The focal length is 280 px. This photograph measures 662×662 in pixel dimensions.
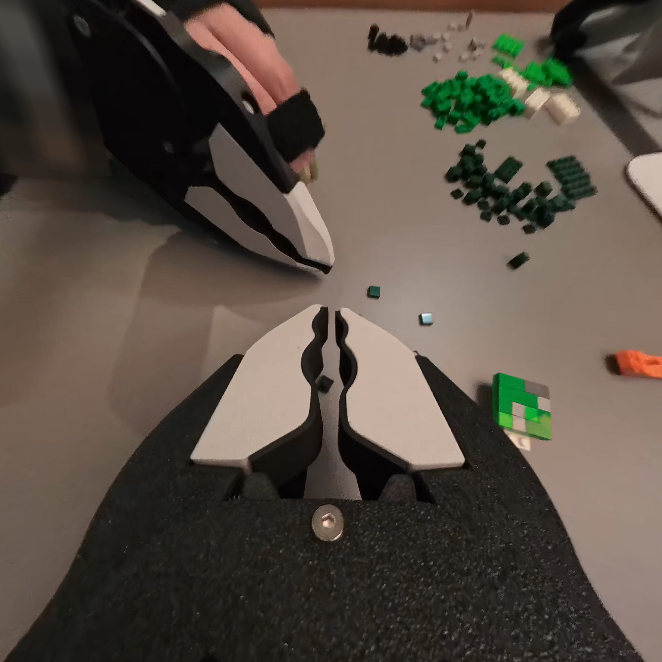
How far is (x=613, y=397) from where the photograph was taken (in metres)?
0.19

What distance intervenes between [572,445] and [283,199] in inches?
9.01

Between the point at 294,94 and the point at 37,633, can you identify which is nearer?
the point at 37,633

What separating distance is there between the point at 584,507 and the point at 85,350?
1.022 ft

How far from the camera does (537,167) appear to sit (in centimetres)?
27.0

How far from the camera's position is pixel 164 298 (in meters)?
0.18

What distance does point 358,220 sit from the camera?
0.22 m

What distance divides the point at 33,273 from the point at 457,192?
0.32 metres

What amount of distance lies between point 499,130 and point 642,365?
251 millimetres

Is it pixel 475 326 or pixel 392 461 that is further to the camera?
pixel 475 326

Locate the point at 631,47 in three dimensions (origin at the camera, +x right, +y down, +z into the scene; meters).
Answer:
(0.385, -0.364, 0.356)

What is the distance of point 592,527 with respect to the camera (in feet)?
0.53

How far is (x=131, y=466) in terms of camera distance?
0.06 metres

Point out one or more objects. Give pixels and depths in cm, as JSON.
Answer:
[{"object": "dark green tile", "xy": [373, 291], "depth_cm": 19.8}, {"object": "pale bluish tile", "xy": [426, 319], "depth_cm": 19.4}]

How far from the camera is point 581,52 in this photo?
35.9 cm

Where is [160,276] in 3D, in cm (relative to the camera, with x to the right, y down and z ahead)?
(-11.6, -3.7, 18.9)

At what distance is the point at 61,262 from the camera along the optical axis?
7.28 inches

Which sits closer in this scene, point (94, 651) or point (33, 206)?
point (94, 651)
